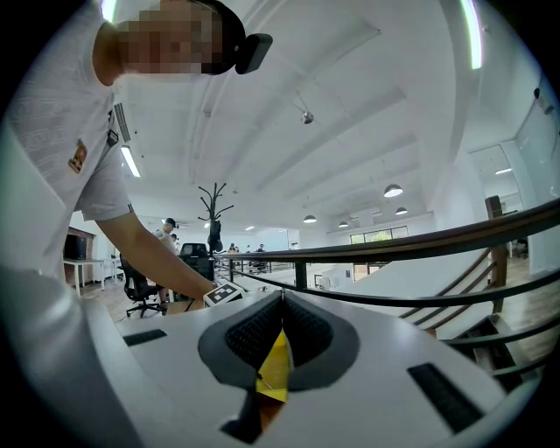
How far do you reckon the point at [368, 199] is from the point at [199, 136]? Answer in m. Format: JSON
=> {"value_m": 8.26}
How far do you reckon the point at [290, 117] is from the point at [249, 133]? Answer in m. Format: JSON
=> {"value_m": 1.14}
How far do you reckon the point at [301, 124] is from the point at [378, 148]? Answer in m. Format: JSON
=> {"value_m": 2.78}
